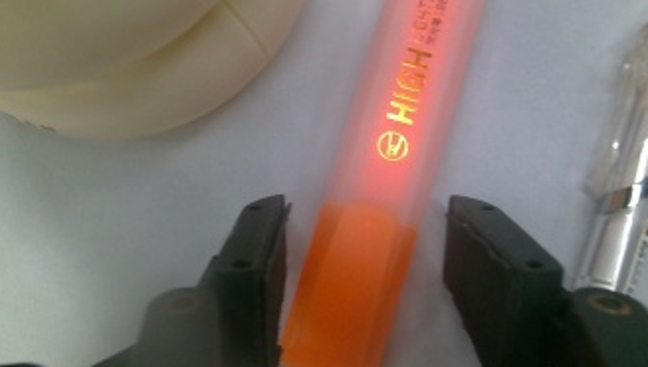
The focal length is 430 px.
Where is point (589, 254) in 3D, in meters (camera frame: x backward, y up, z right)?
(-0.102, -0.017, 0.064)

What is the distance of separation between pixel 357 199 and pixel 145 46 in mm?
54

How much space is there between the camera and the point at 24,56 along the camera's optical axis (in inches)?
2.88

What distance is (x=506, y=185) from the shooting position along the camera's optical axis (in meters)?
0.111

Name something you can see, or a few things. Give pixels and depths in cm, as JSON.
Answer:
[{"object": "cream ribbed holder", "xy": [98, 44], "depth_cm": 7.5}, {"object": "highlighter", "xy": [395, 163], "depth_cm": 10.2}]

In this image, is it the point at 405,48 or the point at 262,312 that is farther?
the point at 405,48

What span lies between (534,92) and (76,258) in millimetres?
133

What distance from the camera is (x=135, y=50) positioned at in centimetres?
8.1

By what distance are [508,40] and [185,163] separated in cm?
9.5

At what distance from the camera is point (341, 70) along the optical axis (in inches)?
4.77

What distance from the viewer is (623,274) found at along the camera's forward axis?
0.097 metres

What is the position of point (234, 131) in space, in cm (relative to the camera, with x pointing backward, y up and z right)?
(-12.1, 1.4, -2.5)

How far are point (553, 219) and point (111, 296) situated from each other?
119 millimetres

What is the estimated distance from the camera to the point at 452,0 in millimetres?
107

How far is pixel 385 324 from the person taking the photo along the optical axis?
0.098 meters

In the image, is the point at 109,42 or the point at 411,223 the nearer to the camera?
the point at 109,42

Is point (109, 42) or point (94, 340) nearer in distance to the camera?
point (109, 42)

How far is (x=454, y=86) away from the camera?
106mm
